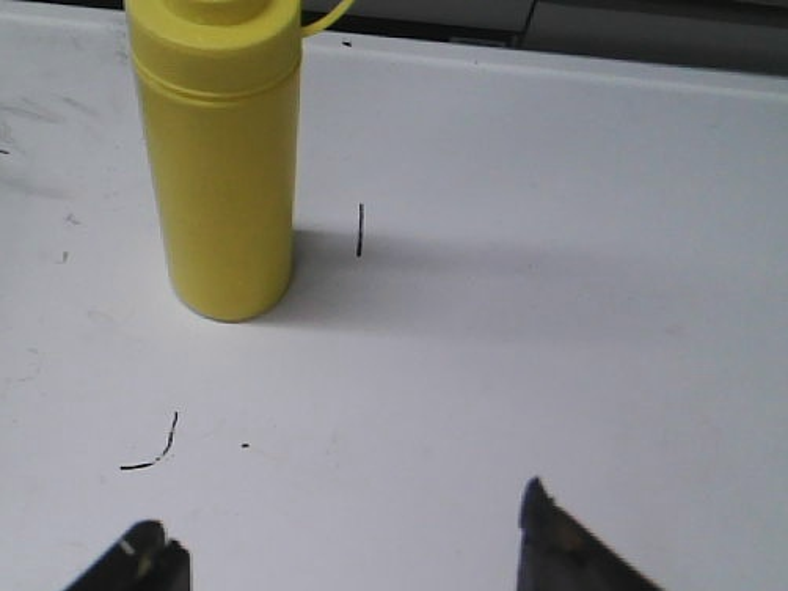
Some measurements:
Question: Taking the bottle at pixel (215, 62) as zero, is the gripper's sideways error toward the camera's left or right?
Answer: right

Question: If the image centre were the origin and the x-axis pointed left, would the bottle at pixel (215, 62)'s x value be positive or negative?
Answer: positive

